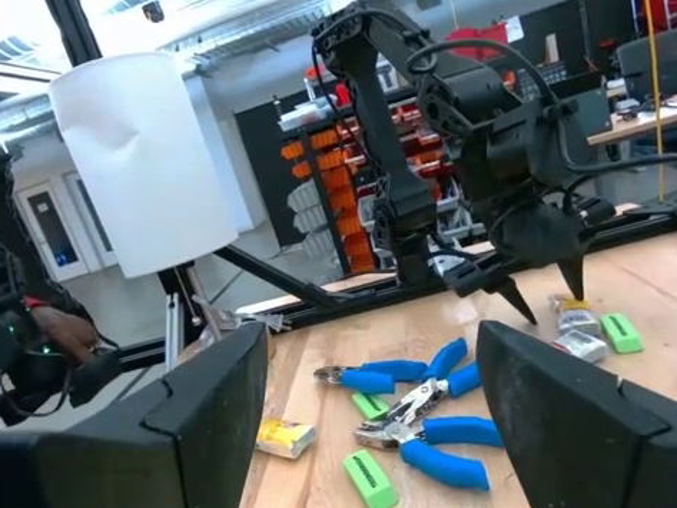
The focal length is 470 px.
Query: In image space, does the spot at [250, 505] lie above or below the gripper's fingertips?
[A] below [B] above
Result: [A]
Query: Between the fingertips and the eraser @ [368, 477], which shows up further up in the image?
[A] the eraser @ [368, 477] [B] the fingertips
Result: [B]
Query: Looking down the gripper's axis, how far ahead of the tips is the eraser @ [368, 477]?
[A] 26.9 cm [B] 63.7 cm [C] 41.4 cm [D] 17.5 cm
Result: [D]
